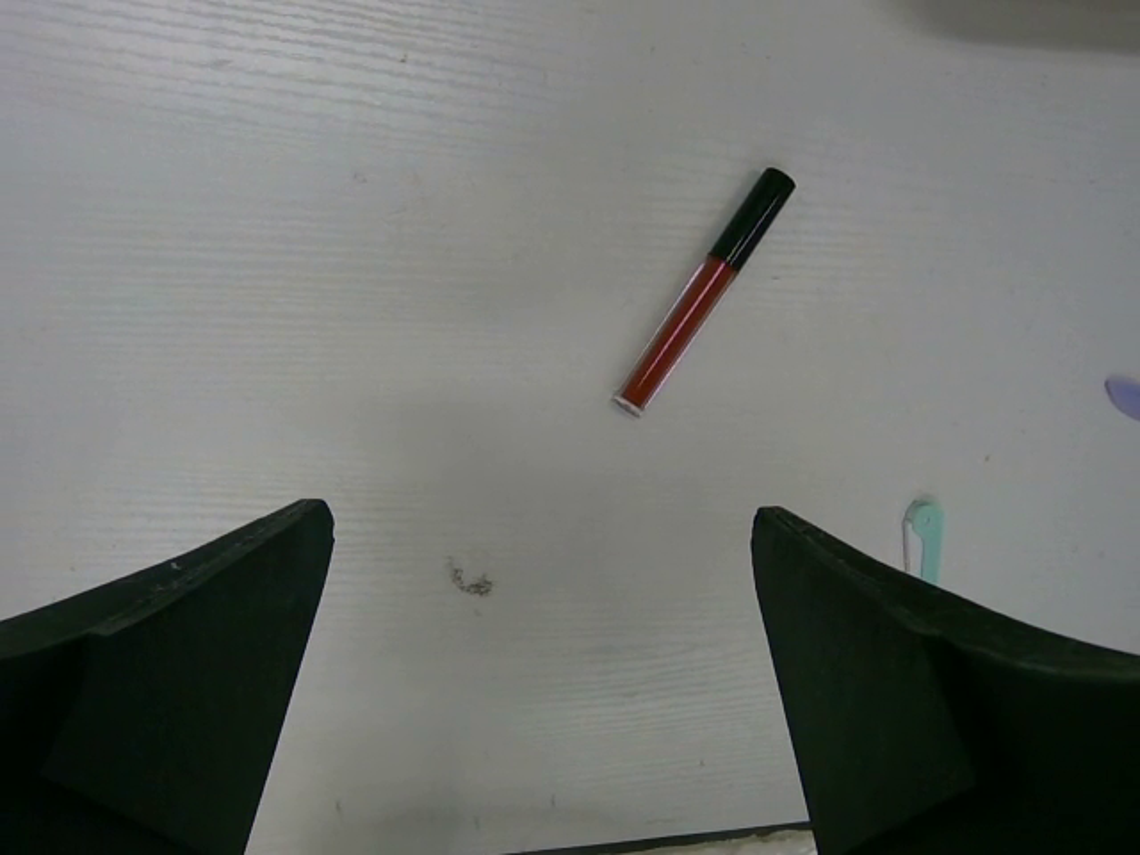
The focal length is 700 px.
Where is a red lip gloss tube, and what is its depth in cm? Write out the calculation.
Position in the image: (773, 187)
Endpoints: (623, 410), (784, 172)
Apparent size = √((784 − 623)² + (410 − 172)²) = 287 px
Real size ≈ 10.4 cm
Depth = focal length × real size / apparent size = 700 × 10.4 / 287 = 25.4 cm
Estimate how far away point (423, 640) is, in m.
0.28
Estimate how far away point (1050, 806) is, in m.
0.06
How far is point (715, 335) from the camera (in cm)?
27.3
